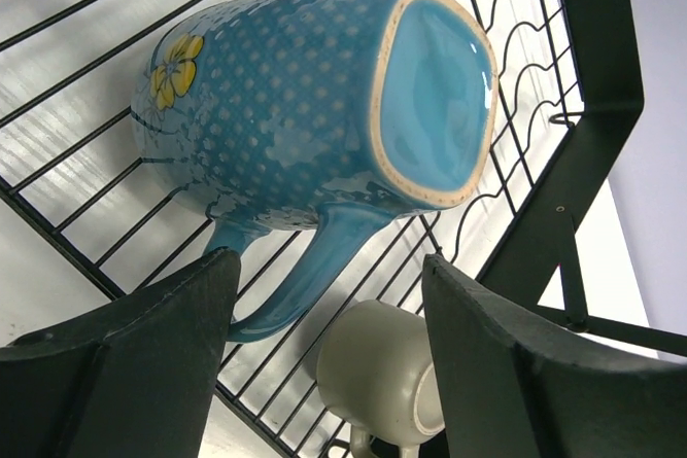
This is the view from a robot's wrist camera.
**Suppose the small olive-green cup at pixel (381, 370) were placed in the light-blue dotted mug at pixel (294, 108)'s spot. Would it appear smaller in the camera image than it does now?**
no

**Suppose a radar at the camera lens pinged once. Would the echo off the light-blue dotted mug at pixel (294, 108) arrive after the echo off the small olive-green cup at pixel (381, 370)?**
no

